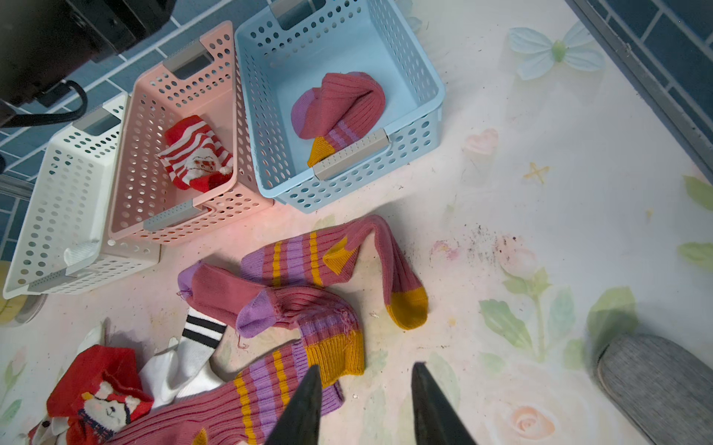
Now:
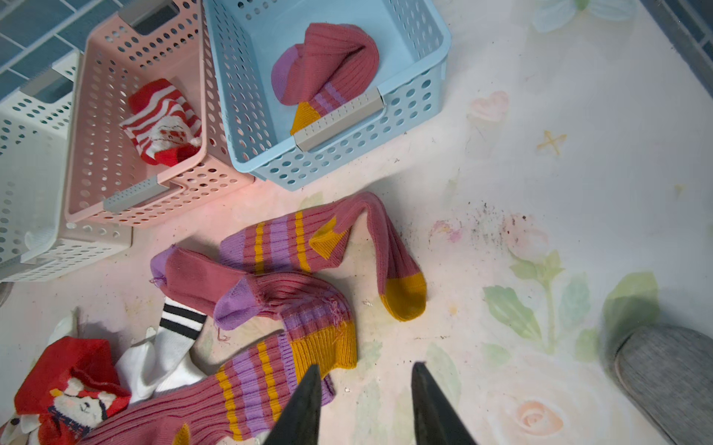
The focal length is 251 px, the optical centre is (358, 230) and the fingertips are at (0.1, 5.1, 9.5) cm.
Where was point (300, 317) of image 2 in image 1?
[315, 324]
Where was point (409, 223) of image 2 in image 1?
[411, 242]
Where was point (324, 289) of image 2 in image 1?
[335, 301]
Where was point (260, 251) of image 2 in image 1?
[278, 267]
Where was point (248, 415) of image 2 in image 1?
[263, 420]
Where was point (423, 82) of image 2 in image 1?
[422, 123]
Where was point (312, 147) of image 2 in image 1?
[328, 176]
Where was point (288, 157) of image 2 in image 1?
[306, 185]
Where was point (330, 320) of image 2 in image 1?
[341, 328]
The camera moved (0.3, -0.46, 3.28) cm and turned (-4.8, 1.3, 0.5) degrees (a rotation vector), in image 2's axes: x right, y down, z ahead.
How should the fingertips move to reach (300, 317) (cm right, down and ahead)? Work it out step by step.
In image 1: (315, 324)
Lens distortion: small
Without the rotation = (315, 324) rotated by (4.8, -1.3, -0.5) degrees = (311, 301)
Parallax in y = 301 - 317 = -16 px
Pixels from centre = 301 - 230 = 71 px
Depth = (focal length · move down - pixels from centre · move ahead) / parallax = (251 · (-0.46) - 71 · 3.28) / (-16) = (-115.46 - 232.88) / (-16) = -348.34 / (-16) = 21.8 cm
Right of the camera ≈ -5.1 cm
Down from the camera ≈ 7.1 cm
Offset = (right, down, depth) - fingertips = (-5.1, 7.1, 21.8) - (0.1, 5.1, 9.5) = (-5.2, 2.0, 12.3) cm
If I closed now, would that point be between the fingertips? no
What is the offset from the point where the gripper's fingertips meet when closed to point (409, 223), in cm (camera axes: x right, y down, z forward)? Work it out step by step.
In image 1: (411, 242)
Lens distortion: small
Without the rotation = (411, 242) rotated by (4.8, -1.3, -0.5) degrees = (405, 221)
Parallax in x = 405 - 409 = -4 px, too small to triangulate
Estimated depth ≈ 26.4 cm
Right of the camera = (x - centre x) · depth / focal length = (409 - 358) · 26.4 / 251 = 5.4 cm
Down from the camera = (y - centre y) · depth / focal length = (223 - 230) · 26.4 / 251 = -0.7 cm
Offset = (right, down, depth) - fingertips = (5.4, -0.7, 26.4) - (0.1, 5.1, 9.5) = (5.3, -5.8, 16.9) cm
If I closed now, would that point be between the fingertips? no
